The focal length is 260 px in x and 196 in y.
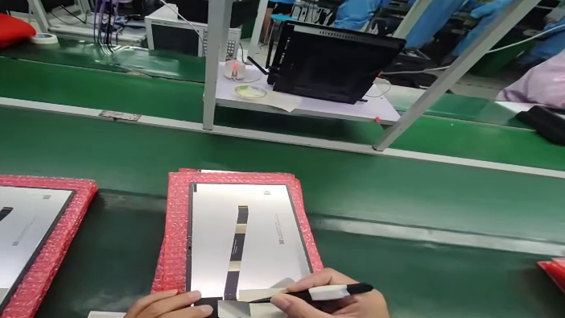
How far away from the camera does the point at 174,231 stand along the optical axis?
0.945 feet

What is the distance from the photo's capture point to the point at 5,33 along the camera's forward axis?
0.74m

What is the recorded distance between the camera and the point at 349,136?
922mm

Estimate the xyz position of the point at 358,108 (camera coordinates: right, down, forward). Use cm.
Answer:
(18.5, -16.2, 75.1)

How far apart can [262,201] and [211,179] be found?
0.09 m

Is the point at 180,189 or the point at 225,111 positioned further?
the point at 225,111

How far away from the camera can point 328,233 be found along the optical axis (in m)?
0.48

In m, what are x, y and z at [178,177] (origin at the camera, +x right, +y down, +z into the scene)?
(-0.154, 0.035, 0.359)

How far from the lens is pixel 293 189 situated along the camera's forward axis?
0.40 m

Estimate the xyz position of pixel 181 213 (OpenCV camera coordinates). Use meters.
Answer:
(-0.133, 0.093, 0.310)

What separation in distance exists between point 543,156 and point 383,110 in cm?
94.4

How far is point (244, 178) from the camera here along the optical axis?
0.39 m

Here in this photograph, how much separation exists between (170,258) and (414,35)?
4356 millimetres

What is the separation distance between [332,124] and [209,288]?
776 mm

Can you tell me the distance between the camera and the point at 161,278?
0.24 m

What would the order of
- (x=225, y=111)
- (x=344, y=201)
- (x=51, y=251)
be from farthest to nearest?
(x=225, y=111) → (x=344, y=201) → (x=51, y=251)

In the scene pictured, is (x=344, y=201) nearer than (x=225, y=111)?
Yes

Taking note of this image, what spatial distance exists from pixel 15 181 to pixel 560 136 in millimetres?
1681

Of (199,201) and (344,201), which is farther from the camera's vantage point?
(344,201)

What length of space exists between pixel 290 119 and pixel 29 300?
82.2cm

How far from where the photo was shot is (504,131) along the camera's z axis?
1.32 m

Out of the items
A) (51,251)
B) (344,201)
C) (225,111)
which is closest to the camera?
(51,251)

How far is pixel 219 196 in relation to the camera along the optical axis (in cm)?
34.9
